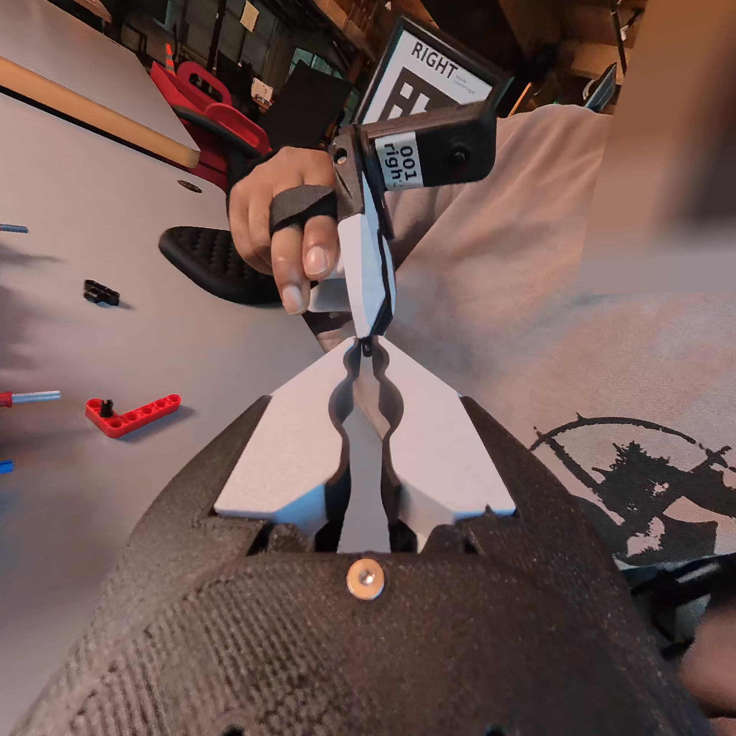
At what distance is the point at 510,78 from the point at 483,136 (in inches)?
21.20

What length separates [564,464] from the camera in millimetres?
211

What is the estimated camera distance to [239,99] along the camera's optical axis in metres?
4.047

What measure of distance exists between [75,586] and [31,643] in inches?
0.65

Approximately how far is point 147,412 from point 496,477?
186mm

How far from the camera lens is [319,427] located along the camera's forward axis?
0.277 ft

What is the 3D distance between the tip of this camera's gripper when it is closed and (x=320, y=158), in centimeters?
13.1

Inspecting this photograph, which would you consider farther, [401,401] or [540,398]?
[540,398]

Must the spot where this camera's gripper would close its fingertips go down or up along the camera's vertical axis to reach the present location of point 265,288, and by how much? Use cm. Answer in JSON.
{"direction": "up", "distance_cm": 7.1}

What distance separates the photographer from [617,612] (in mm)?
50

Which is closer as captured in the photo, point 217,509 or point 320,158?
point 217,509

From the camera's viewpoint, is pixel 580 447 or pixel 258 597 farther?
pixel 580 447

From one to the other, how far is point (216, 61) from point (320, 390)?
5.598 meters

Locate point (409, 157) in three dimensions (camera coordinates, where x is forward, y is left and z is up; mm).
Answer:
(219, -29, 149)

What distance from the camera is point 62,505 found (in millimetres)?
130

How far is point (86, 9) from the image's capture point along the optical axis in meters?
1.732

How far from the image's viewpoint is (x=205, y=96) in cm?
102.4

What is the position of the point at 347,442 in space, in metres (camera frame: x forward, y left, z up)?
(0.080, 0.005, -0.019)

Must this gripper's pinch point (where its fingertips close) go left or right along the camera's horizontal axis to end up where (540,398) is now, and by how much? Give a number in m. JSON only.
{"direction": "right", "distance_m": 0.123}

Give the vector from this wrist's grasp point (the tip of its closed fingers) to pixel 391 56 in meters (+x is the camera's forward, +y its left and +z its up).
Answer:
(0.436, -0.044, 0.579)

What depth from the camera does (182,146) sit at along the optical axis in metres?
0.516

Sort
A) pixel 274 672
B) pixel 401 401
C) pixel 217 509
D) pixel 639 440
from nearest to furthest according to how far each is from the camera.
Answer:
pixel 274 672
pixel 217 509
pixel 401 401
pixel 639 440

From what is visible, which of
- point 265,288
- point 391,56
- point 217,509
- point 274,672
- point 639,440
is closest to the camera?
point 274,672

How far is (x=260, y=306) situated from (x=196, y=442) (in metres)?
0.191

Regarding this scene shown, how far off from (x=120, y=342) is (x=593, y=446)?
32.3 cm

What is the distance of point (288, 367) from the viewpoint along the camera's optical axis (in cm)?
28.0

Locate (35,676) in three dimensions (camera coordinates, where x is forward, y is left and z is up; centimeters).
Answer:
(9.7, 10.4, -9.7)
